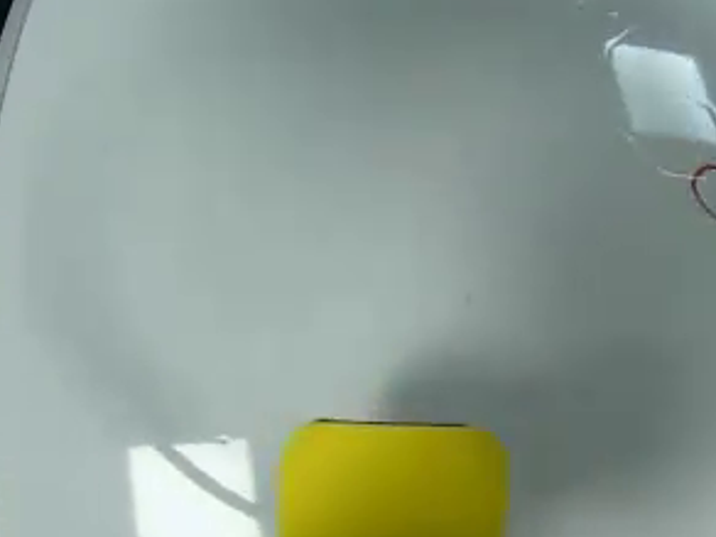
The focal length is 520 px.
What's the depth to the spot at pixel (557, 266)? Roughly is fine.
around 0.19 metres
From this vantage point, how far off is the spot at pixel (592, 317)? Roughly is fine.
around 0.18 metres
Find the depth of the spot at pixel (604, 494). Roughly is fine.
around 0.17 metres
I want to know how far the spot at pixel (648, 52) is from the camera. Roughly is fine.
around 0.21 metres
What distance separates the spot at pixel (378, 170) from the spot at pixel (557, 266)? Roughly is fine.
around 0.08 metres
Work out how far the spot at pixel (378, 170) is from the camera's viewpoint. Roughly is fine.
around 0.20 metres
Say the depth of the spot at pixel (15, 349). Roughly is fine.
around 0.19 metres
